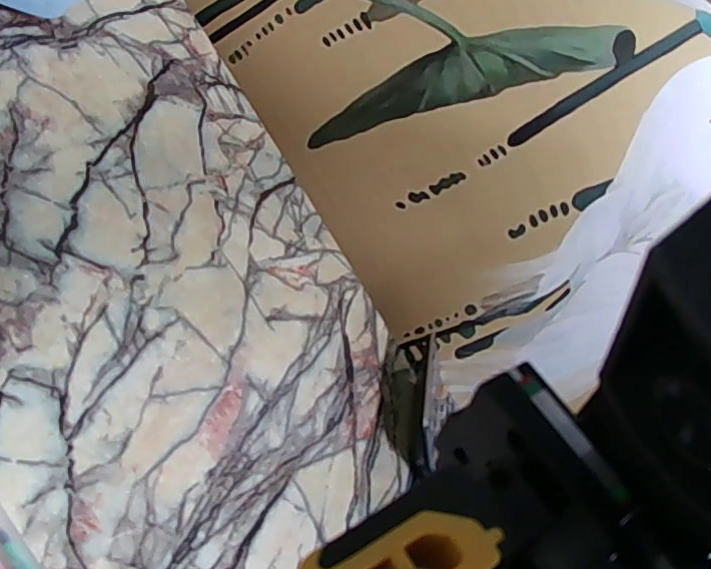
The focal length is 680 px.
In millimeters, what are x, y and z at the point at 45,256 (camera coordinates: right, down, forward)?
(-164, -14, 328)

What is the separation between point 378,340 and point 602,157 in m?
0.305

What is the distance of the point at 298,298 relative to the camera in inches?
22.31

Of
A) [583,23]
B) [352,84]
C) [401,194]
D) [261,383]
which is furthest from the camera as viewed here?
[401,194]

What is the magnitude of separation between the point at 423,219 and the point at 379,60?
0.581ft

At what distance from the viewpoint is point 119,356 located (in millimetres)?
352

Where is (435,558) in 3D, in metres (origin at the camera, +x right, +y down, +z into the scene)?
(0.018, 0.059, 0.136)

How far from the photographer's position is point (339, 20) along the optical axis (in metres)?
0.642

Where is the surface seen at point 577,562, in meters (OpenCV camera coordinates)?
(0.050, 0.062, 0.133)

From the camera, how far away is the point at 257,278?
51.5cm

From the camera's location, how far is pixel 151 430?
0.351 metres

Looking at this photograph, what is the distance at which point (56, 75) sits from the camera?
1.270 ft

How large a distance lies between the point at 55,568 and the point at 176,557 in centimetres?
8.1

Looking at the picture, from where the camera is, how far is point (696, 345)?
0.077 meters

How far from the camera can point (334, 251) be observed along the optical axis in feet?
2.197

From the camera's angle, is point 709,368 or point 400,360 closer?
point 709,368

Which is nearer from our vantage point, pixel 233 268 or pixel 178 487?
pixel 178 487

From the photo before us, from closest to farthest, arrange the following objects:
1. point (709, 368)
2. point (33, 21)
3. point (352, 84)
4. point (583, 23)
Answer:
point (709, 368) → point (33, 21) → point (583, 23) → point (352, 84)

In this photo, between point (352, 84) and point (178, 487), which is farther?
point (352, 84)

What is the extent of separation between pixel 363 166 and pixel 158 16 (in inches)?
10.62

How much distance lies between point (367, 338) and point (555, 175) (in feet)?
0.859

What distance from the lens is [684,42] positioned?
0.592 metres

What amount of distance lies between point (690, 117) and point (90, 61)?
579 mm
